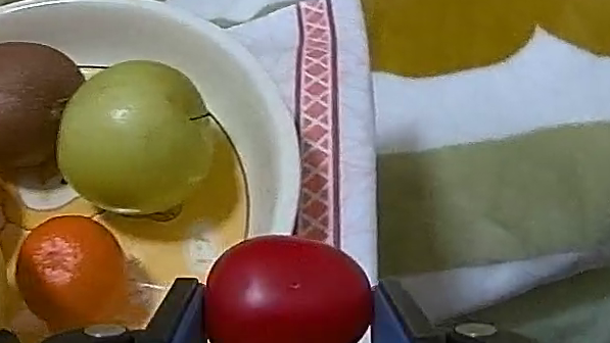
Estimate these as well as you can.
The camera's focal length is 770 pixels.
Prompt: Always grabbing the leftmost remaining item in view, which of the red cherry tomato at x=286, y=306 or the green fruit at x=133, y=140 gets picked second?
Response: the red cherry tomato

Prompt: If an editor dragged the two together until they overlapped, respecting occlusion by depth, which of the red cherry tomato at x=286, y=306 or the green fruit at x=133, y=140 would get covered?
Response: the green fruit

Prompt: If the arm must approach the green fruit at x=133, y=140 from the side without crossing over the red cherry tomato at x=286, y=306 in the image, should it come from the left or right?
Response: left

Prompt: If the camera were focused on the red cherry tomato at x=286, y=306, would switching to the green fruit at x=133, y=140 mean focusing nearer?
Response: no

